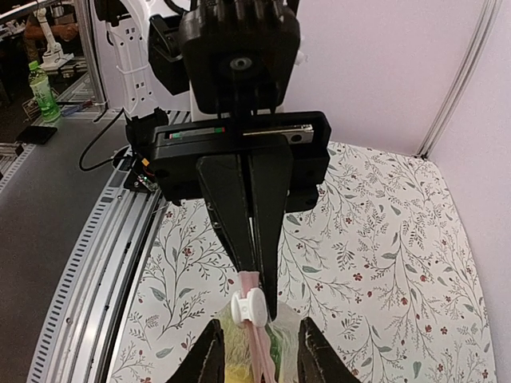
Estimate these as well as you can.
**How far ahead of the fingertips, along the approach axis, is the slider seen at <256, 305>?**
The slider seen at <256, 305>: 0.2 inches.

